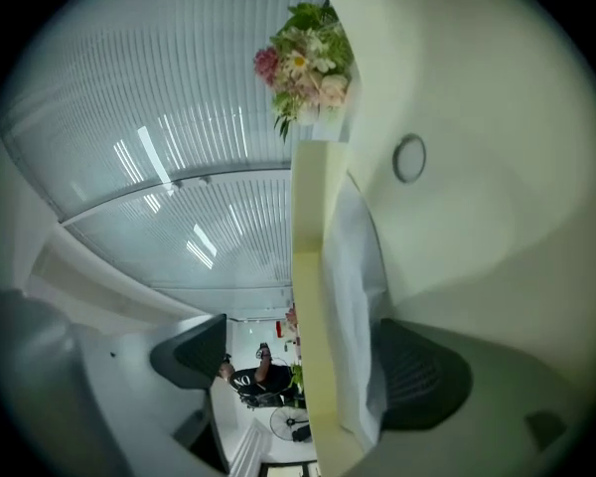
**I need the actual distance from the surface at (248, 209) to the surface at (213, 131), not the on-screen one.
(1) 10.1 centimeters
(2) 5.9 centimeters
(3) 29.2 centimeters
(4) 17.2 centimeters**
(3)

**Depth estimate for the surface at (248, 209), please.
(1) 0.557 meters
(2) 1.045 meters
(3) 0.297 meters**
(1)

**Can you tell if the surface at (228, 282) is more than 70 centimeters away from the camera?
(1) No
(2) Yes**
(2)

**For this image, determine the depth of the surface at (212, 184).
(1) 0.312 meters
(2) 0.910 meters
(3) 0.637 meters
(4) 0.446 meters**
(4)

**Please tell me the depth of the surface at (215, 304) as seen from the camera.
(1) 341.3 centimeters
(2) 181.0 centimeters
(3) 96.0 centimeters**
(2)

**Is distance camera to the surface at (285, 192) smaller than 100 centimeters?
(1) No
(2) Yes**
(2)

